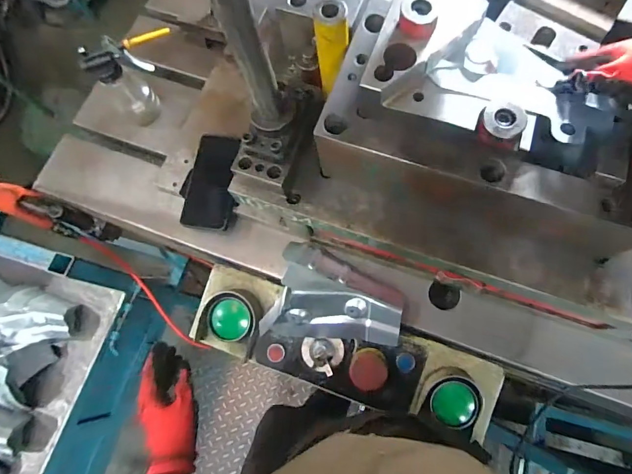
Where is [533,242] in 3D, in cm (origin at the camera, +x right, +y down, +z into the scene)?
(27.0, 0.7, 44.6)

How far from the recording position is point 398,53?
1.263ft

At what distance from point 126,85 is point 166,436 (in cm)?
55.2

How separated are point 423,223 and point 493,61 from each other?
0.199 metres

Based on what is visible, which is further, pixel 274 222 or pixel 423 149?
pixel 274 222

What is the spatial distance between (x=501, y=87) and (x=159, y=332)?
1.034 meters

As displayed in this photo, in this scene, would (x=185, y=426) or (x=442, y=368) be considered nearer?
(x=185, y=426)

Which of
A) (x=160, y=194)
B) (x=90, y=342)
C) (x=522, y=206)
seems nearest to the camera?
(x=522, y=206)

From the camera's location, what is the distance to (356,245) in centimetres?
59.2

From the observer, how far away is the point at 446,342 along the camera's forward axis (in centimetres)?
58.5

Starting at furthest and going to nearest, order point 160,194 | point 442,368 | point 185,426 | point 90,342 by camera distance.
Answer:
point 90,342
point 160,194
point 442,368
point 185,426

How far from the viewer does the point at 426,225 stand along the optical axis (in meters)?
0.480

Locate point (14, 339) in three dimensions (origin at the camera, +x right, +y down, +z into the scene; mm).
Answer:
(-779, 266, 1065)

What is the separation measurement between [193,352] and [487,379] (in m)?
0.984

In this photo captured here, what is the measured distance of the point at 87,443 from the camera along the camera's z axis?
925 mm

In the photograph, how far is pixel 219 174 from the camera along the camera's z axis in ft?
2.114

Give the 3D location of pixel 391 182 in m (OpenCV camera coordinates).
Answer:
(0.101, -0.071, 0.489)

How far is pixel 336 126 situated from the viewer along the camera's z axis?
1.409 ft

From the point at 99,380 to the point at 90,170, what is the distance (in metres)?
0.496

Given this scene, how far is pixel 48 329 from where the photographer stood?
1080 millimetres

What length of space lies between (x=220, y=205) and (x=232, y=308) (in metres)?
0.181

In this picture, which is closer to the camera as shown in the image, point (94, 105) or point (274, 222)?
point (274, 222)

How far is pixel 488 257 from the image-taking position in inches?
17.90
